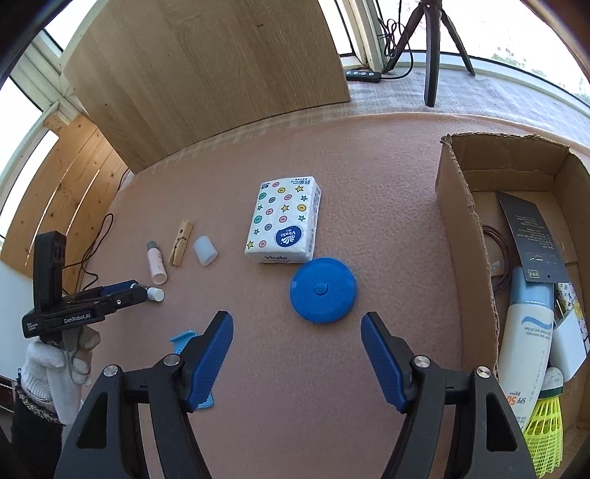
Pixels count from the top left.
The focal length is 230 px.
> The spot at (282,200) farther than the spot at (450,281) by?
48 mm
> What's the front-to-back distance from the spot at (445,207) to the spot at (130,342), relative to the camera?
94 mm
> If I drew a straight line from the spot at (282,200) to the spot at (450,281), how long would it be?
150 mm
> Check whether the distance from the camera to the spot at (305,367) exceeds 300 mm.
No
> What is the depth value of the spot at (424,110)?
214 mm
> Can you tell how far the spot at (243,66) is from the camera?
237 mm
> Distance, the spot at (445,207) to the spot at (130,342)?
390 mm
